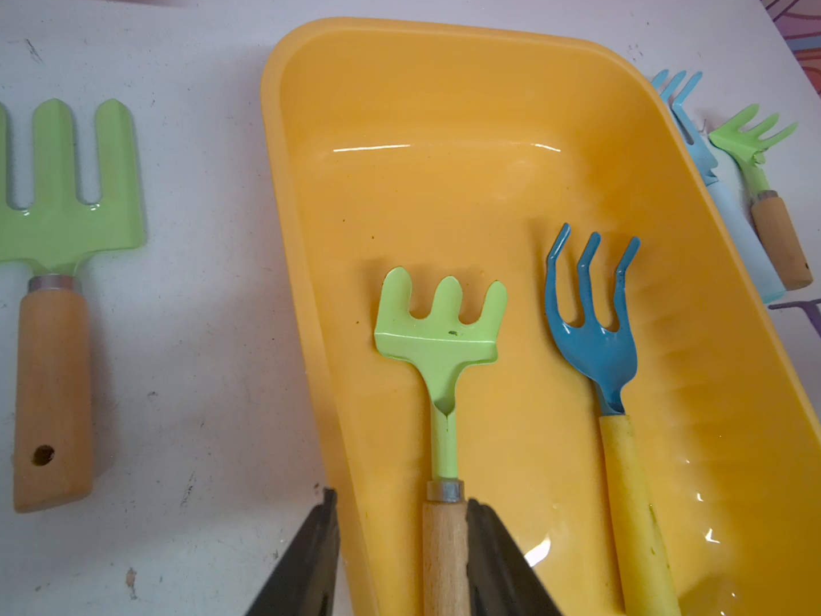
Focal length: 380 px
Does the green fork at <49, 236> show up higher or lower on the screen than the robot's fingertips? higher
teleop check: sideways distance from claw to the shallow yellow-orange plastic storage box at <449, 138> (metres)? right 0.035 metres
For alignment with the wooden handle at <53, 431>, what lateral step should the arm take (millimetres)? left 129 millimetres
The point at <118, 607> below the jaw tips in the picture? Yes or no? yes
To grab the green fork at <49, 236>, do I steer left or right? left
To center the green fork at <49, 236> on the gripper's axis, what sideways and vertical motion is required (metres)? left 0.163 metres / up 0.036 metres
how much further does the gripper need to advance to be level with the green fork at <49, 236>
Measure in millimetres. ~112 millimetres
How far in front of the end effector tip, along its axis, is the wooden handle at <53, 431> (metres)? ~0.046 metres
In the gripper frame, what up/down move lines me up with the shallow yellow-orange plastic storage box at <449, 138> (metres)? up 0.067 metres
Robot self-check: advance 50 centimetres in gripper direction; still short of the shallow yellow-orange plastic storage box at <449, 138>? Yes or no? no
